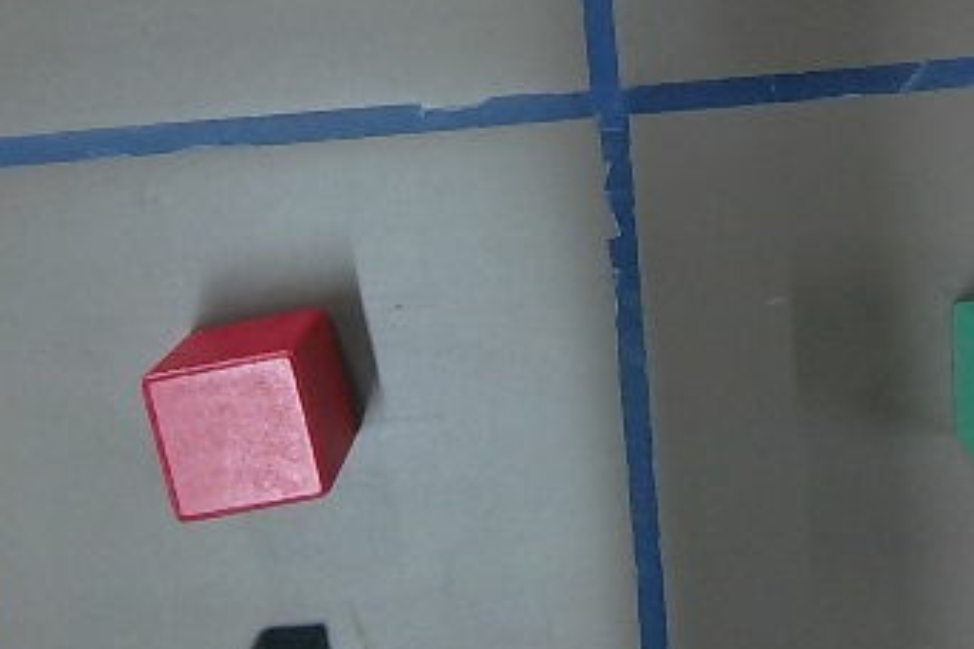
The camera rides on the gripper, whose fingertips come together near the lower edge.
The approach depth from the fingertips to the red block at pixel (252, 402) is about 23.9 centimeters.
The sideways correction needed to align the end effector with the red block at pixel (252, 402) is 12.7 centimeters left.
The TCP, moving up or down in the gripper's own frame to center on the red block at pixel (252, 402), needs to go 4.0 centimeters down.
